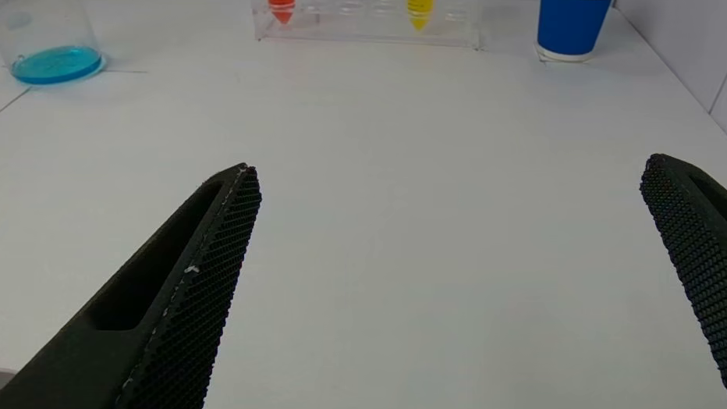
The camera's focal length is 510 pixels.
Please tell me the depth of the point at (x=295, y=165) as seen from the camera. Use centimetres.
36.7 centimetres
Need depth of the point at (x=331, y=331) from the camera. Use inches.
10.1 inches
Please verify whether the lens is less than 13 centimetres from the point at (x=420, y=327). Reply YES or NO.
NO
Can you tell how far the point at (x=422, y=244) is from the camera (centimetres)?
30.1 centimetres
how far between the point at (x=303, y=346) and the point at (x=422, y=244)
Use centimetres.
9.3 centimetres
